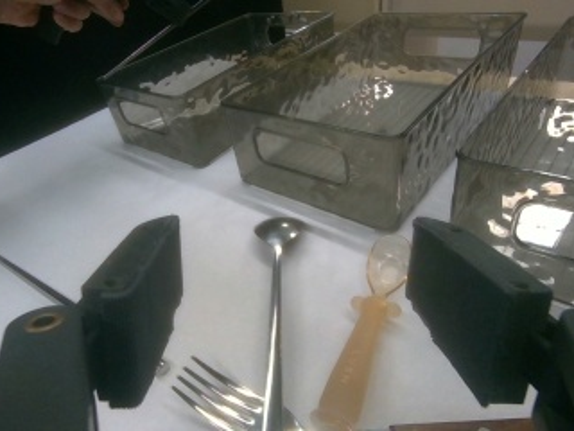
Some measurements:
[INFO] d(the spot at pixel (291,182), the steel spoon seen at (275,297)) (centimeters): 11
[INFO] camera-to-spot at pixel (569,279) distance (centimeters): 21
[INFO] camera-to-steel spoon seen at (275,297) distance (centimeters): 24
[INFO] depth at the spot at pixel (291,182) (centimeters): 31
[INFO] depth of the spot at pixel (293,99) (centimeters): 38
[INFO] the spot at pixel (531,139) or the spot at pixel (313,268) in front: spot at pixel (313,268)
